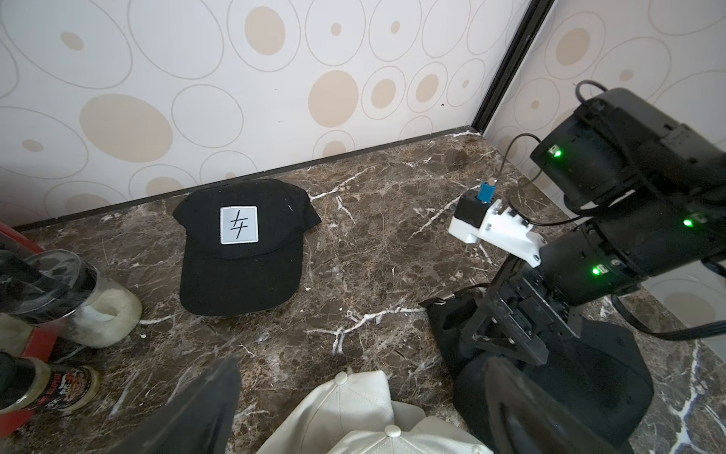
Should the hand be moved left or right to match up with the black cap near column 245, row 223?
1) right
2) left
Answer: 2)
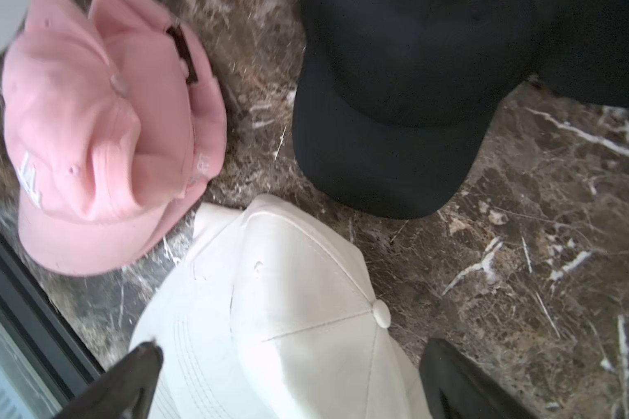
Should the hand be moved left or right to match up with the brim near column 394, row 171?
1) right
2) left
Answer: 1)
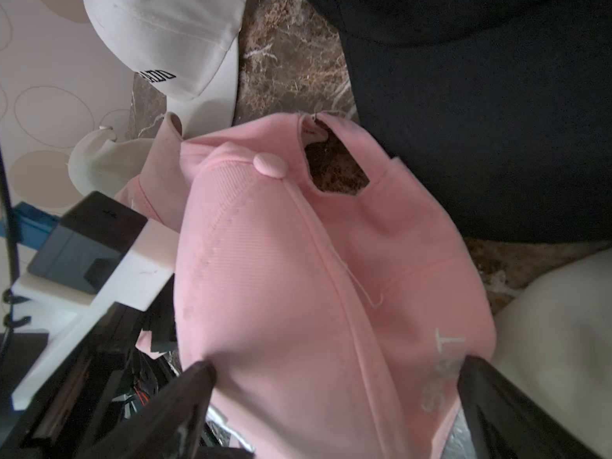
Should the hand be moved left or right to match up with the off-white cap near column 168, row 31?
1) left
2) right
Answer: 1)
